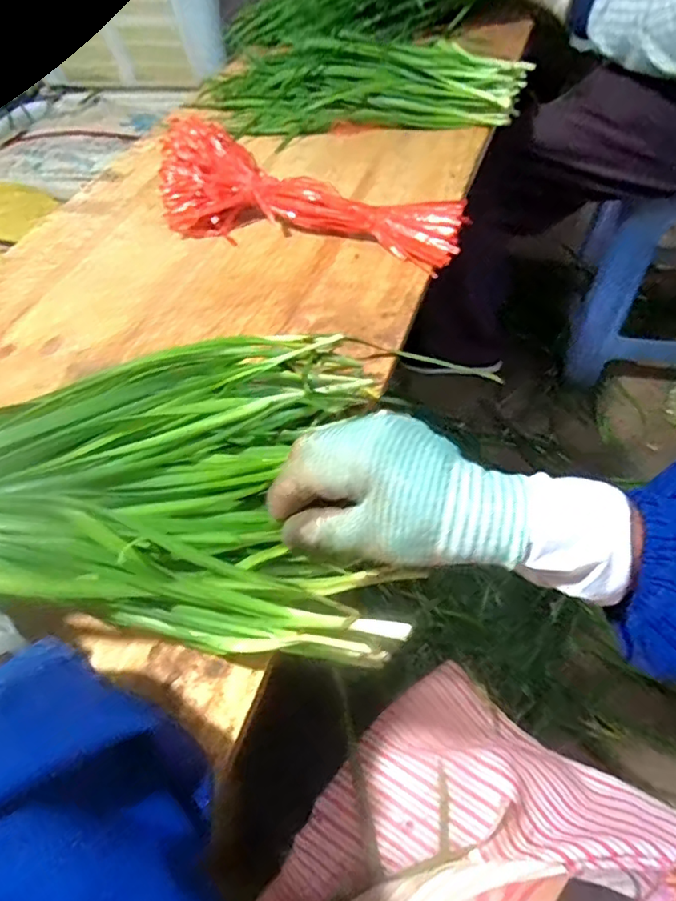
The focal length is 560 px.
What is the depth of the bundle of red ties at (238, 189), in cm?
54.5
